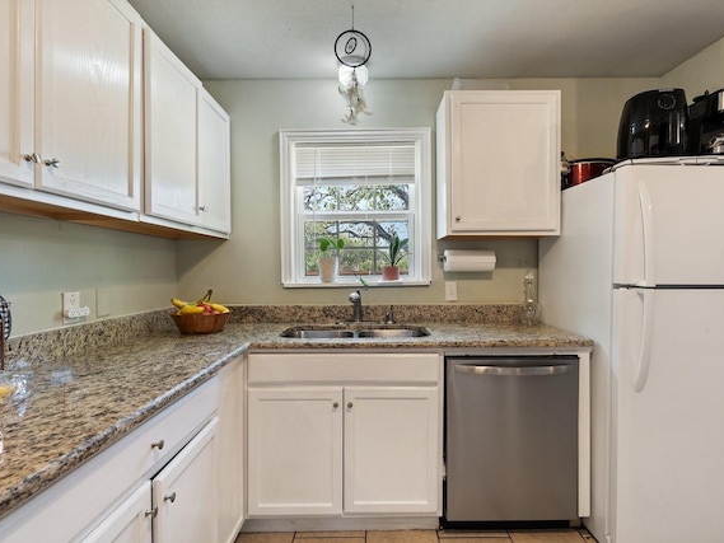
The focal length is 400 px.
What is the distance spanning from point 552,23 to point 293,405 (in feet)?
7.07

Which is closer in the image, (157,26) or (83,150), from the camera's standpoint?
(83,150)

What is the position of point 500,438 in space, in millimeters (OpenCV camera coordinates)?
(624, 748, 1771)

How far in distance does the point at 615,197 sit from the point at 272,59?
185 centimetres

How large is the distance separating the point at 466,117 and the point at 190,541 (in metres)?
2.11

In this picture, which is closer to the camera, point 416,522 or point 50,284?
point 50,284

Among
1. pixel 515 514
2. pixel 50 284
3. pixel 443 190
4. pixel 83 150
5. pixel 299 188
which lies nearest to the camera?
pixel 83 150

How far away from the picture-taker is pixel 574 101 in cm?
240

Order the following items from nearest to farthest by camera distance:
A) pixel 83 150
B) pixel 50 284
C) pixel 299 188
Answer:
pixel 83 150, pixel 50 284, pixel 299 188

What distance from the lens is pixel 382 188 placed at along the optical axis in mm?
2560

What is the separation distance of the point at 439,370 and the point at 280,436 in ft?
2.53

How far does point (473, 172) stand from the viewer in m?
2.06

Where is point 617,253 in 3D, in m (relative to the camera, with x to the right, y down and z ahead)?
(1.04, -0.07, 1.59)

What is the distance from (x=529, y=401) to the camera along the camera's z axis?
1767 millimetres

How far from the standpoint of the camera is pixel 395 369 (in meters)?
1.79

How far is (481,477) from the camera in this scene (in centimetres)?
178

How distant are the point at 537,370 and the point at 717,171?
1058 mm

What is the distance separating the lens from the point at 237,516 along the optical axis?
1729 mm

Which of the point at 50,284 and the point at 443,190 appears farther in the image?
the point at 443,190

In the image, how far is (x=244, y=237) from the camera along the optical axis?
2489mm

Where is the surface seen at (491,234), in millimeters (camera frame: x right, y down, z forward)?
(690, -196, 2093)

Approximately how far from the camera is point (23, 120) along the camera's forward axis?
0.99m

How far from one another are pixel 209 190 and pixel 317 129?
77 centimetres
